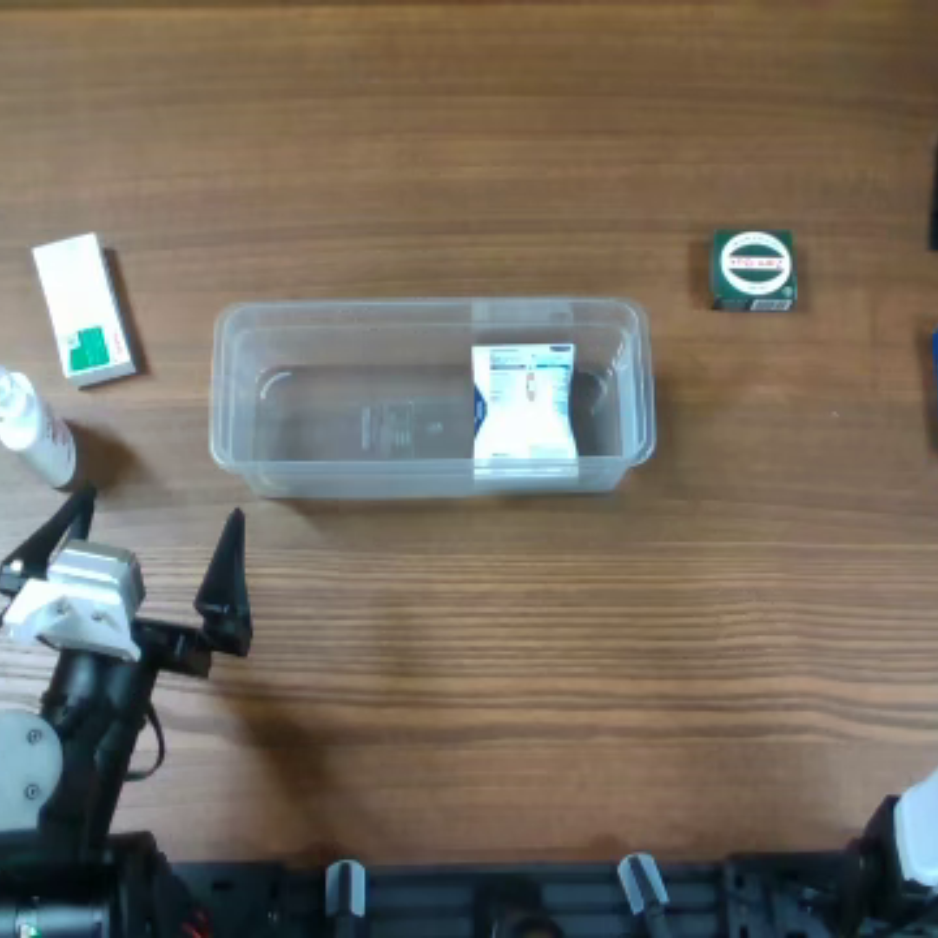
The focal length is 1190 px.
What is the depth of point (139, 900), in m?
0.656
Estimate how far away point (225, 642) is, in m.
0.712
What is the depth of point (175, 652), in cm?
67.5
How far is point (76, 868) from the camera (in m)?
0.670
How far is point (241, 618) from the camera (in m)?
0.732
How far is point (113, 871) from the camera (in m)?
0.646
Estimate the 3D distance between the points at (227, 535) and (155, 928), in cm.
23.7
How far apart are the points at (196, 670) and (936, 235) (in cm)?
50.5
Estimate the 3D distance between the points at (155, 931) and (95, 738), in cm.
13.3
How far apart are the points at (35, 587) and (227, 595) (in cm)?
11.2
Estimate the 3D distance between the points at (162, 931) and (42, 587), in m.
0.220
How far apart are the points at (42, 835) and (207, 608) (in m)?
0.154
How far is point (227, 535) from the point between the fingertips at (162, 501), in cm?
5.6
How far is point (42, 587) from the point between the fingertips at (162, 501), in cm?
9.2
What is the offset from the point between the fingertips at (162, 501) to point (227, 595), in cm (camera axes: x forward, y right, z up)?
-5.6, 5.2, -5.3
